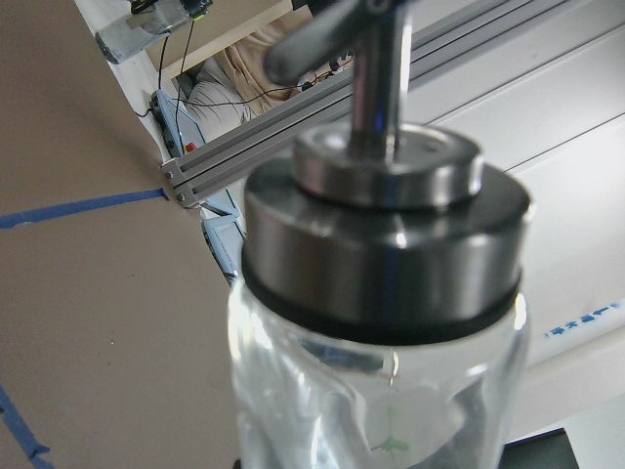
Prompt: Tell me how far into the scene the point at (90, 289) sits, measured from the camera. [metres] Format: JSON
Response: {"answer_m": 0.352}

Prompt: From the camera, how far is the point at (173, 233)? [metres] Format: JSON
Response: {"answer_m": 0.546}

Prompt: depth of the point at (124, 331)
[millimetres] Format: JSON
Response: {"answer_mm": 369}

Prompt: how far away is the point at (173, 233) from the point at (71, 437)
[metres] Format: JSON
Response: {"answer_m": 0.302}

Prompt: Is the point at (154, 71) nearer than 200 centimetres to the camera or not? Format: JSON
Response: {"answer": true}

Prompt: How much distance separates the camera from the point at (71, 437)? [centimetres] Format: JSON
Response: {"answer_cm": 27.1}

